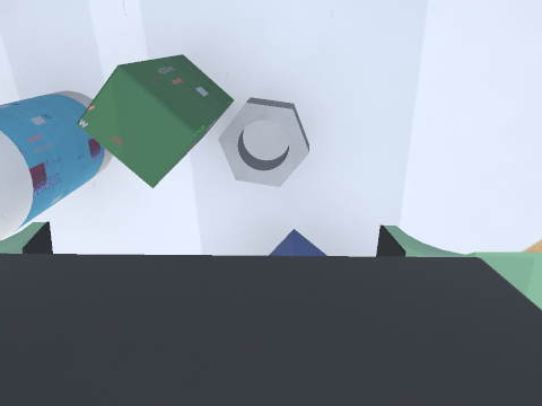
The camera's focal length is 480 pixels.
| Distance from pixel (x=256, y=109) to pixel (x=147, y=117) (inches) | 3.1 |
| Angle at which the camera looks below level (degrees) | 70 |
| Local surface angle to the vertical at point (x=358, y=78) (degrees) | 90 |
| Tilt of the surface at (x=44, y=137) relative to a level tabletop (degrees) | 90 |
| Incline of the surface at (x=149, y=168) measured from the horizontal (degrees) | 0 |
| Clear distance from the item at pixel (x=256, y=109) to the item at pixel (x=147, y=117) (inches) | 0.2 |
